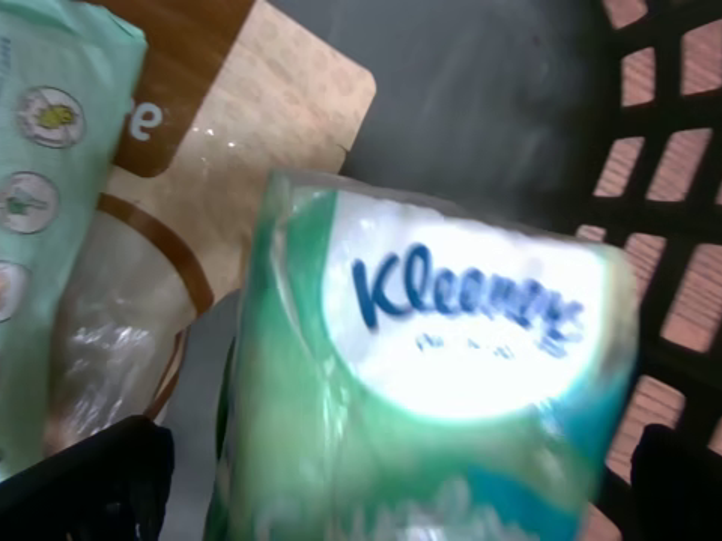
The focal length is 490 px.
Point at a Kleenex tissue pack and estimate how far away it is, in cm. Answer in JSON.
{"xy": [436, 346], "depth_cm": 5.8}
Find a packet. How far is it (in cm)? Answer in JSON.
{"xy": [26, 62], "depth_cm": 10.2}
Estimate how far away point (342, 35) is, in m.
0.155
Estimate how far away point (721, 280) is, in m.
0.114
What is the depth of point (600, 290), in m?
0.063
